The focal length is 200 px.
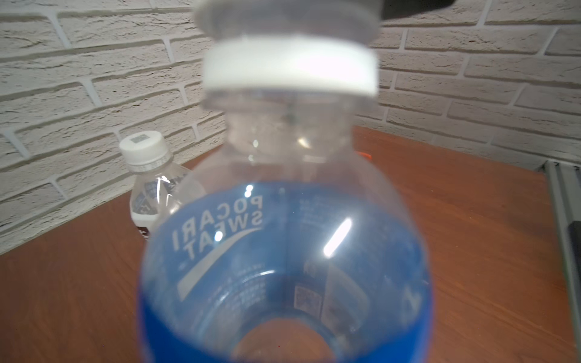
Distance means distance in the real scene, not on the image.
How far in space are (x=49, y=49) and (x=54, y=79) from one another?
0.143ft

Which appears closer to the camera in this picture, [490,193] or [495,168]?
[490,193]

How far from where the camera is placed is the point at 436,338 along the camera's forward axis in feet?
0.768

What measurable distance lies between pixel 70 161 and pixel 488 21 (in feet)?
2.949

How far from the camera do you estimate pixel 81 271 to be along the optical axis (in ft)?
1.074

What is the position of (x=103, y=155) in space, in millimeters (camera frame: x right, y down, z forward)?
(-404, -66, 451)

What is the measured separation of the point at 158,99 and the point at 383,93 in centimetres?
61.9

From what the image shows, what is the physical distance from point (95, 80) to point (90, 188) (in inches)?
8.41

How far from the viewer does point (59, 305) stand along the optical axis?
288mm

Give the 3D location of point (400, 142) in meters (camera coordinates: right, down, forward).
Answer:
(0.320, -0.118, 0.568)

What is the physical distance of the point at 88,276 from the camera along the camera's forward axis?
320 millimetres

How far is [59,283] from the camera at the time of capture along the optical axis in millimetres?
313

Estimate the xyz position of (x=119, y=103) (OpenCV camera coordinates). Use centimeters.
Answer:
(-36.0, -17.2, 44.1)

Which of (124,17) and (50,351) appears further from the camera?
(124,17)

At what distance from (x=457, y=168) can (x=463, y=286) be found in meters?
0.297

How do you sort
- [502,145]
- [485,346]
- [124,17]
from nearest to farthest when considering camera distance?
[485,346] < [124,17] < [502,145]

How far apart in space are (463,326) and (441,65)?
0.534 meters

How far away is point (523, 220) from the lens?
1.150 feet

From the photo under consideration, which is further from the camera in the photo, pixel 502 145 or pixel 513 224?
pixel 502 145

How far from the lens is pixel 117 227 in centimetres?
39.2

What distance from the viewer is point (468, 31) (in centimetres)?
44.5

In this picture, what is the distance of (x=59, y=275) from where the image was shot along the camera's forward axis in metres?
0.325

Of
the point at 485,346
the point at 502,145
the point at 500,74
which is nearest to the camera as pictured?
the point at 485,346
